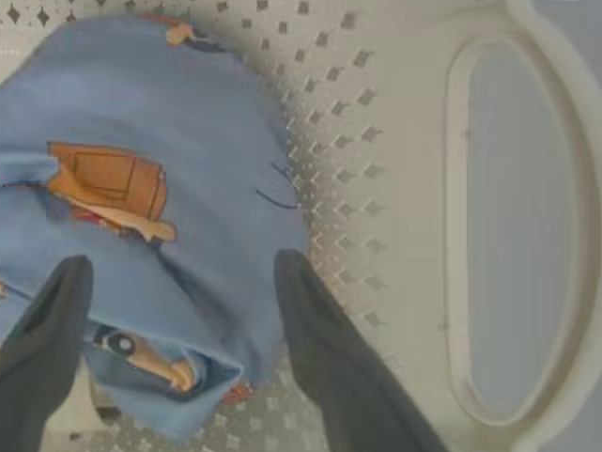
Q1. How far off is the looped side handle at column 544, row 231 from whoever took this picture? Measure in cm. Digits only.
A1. 34.2

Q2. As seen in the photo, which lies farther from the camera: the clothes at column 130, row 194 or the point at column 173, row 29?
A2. point at column 173, row 29

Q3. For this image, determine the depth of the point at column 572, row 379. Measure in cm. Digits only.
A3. 12.8

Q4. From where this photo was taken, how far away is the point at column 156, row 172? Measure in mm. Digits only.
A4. 157

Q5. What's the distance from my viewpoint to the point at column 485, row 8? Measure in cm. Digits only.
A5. 12.8

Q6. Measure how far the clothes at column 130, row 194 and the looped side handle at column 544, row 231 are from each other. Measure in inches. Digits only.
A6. 11.2

